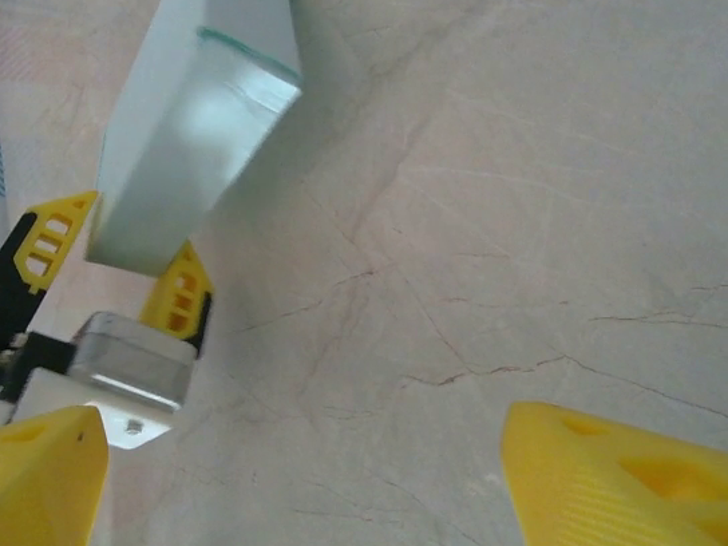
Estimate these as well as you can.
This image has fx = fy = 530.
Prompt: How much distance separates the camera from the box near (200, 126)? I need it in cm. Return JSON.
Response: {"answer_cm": 20.4}

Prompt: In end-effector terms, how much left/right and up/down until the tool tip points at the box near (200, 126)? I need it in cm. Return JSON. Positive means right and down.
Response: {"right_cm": -3.9, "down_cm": -1.9}

